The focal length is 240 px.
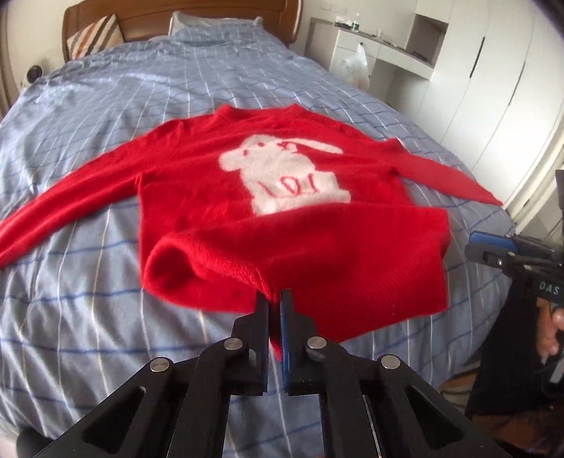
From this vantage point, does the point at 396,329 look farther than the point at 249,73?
No

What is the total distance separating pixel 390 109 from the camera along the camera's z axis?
0.54 meters

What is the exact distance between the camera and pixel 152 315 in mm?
159

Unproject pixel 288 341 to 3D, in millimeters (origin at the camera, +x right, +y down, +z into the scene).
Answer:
(3, 39, 76)

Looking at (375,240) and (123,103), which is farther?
(123,103)

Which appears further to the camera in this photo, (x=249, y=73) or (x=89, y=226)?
(x=249, y=73)

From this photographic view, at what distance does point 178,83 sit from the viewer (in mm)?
496

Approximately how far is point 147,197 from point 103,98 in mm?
509

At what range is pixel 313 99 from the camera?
504 millimetres

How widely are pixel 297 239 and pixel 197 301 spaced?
0.291 ft

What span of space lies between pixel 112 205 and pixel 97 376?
0.589ft

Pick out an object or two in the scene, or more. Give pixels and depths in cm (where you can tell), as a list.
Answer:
- bed (82, 326): 13.5 cm
- red sweater (313, 217)

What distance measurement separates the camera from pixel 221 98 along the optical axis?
44.0 centimetres

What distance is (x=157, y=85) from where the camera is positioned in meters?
0.48

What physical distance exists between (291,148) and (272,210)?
0.14 metres

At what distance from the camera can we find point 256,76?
58.8cm

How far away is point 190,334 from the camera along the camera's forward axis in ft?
0.53

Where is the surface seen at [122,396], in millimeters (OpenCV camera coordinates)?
(-44, 47, 43)
